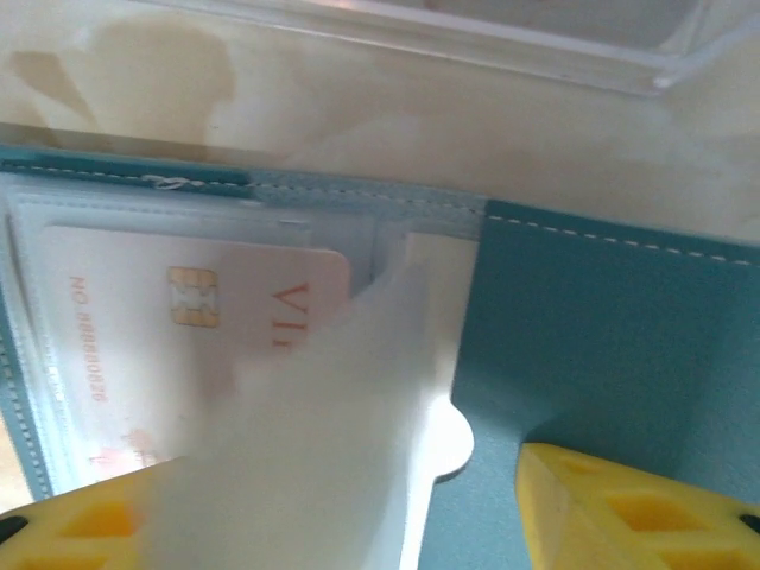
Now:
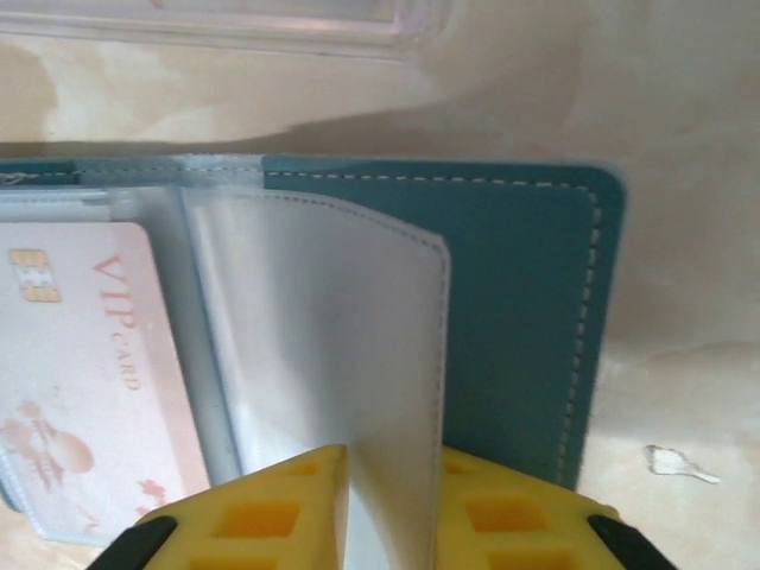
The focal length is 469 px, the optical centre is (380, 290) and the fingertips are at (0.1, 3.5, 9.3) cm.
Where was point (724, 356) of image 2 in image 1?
out of view
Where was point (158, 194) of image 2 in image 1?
[350, 221]
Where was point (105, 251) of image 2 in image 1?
[292, 278]
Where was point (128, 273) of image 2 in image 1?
[313, 304]
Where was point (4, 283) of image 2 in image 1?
[152, 302]
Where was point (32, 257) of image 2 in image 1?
[197, 276]
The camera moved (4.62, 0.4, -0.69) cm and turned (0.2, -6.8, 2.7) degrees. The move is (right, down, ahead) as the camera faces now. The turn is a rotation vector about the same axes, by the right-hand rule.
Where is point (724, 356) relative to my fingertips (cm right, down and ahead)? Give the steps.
Match in image 1: out of view, so can't triangulate
Depth by eye ≈ 8.6 cm
Right of the camera = (x − centre x) × depth ÷ focal length = (724 − 380) × 8.6 ÷ 469 = 6.3 cm
Down from the camera = (y − centre y) × depth ÷ focal length = (356 − 290) × 8.6 ÷ 469 = 1.2 cm
From the fingertips = (right, down, depth) − fingertips = (6.3, 1.2, 8.6) − (0.1, 3.5, 9.3) = (6.2, -2.3, -0.7) cm
Between the fingers? no
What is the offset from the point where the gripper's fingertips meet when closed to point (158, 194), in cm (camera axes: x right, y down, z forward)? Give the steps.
Match in image 1: (350, 221)
Lens distortion: small
With the camera's turn undone = (350, 221) rotated by (-0.2, 6.8, -2.7) degrees = (403, 223)
Disparity in x = 403 − 158 = 245 px
Pixels from centre = 403 − 380 = 23 px
Depth = (focal length × move right − pixels from centre × move ahead) ÷ disparity = (469 × 4.62 − 23 × (-0.69)) ÷ 245 = (2166.78 − (-15.87)) ÷ 245 = 2182.65 ÷ 245 = 8.9 cm
Right of the camera = (x − centre x) × depth ÷ focal length = (158 − 380) × 8.9 ÷ 469 = -4.2 cm
Down from the camera = (y − centre y) × depth ÷ focal length = (194 − 290) × 8.9 ÷ 469 = -1.8 cm
From the fingertips = (right, down, depth) − fingertips = (-4.2, -1.8, 8.9) − (0.1, 3.5, 9.3) = (-4.3, -5.3, -0.4) cm
Between the fingers? no
